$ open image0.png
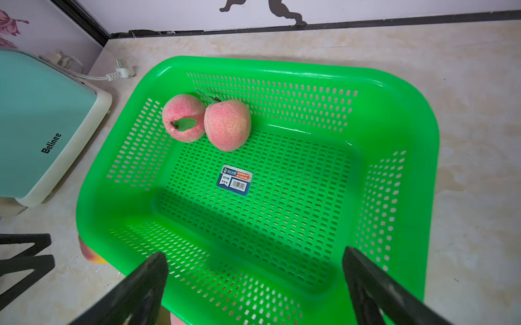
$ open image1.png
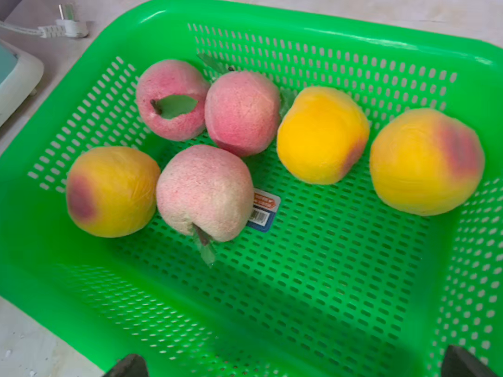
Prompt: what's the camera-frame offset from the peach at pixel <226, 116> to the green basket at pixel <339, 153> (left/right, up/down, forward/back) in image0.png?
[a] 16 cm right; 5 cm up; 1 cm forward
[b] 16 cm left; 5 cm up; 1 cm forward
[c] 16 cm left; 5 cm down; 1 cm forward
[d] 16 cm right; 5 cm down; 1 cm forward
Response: d

